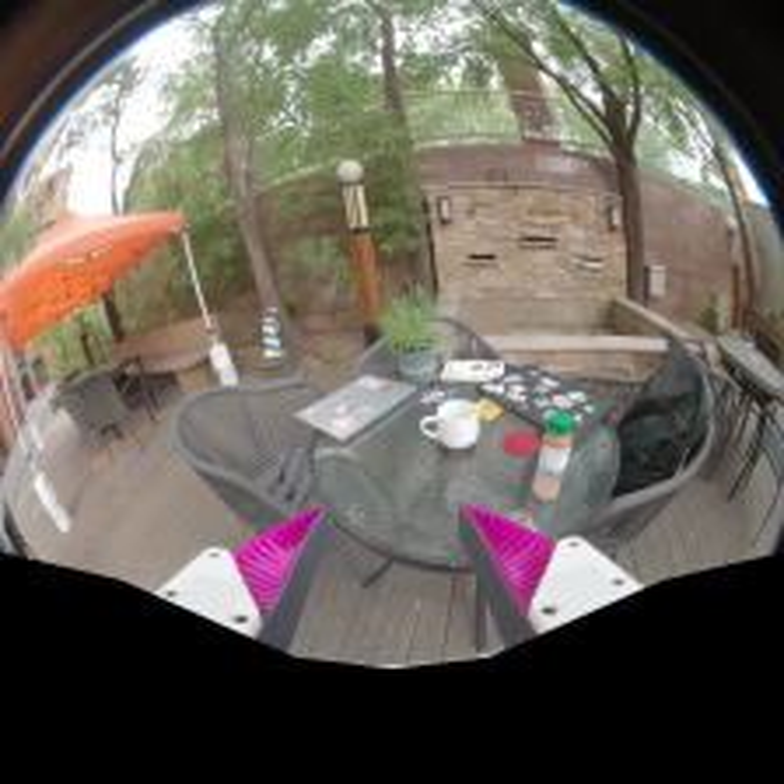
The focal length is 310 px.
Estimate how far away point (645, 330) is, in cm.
228.0
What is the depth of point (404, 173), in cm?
246.7
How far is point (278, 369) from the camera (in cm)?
335.4
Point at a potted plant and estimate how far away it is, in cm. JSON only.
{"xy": [411, 327], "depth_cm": 92.0}
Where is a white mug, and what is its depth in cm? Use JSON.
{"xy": [456, 421], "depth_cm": 66.5}
